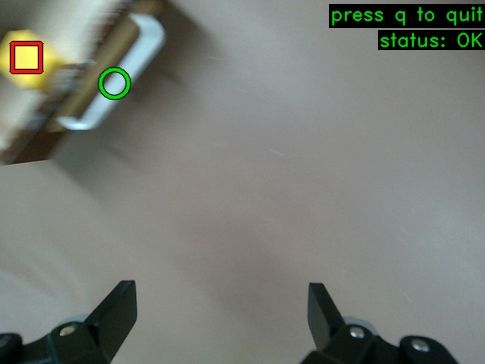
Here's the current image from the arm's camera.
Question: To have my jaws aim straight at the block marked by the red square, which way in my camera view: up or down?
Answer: up

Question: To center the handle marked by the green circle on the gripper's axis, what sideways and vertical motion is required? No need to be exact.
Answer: left 150 mm / up 160 mm

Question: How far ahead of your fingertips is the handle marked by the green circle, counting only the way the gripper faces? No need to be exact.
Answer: 223 mm

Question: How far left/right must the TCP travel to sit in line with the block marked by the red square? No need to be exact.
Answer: left 248 mm

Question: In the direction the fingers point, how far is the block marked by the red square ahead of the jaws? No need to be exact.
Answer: 211 mm

